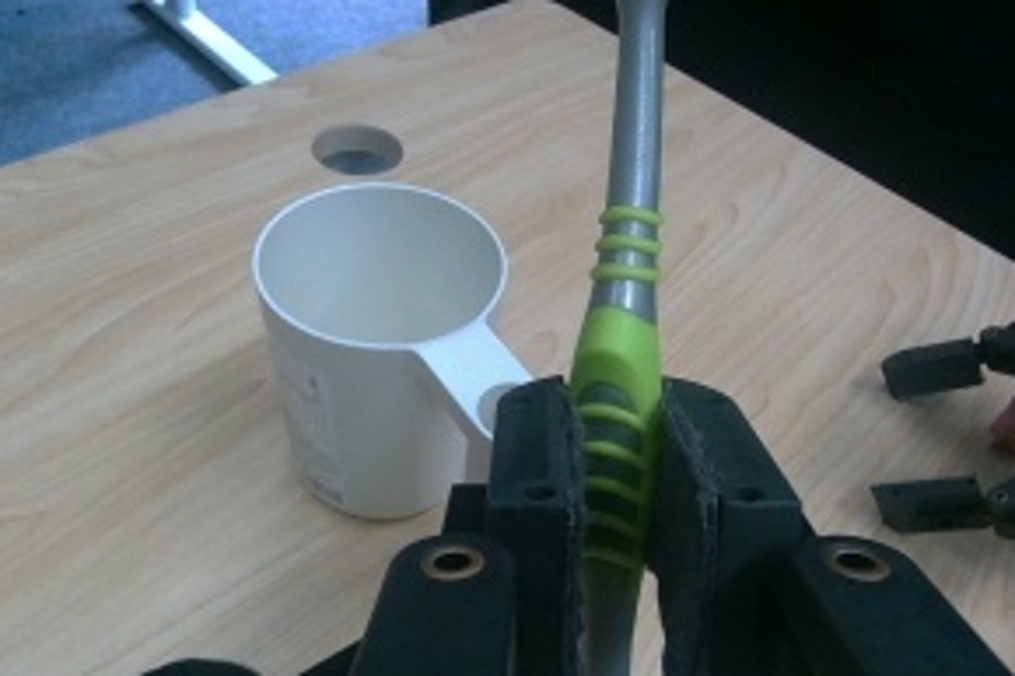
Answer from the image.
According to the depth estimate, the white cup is 10 inches from the camera.
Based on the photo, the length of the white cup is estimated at 5 inches.
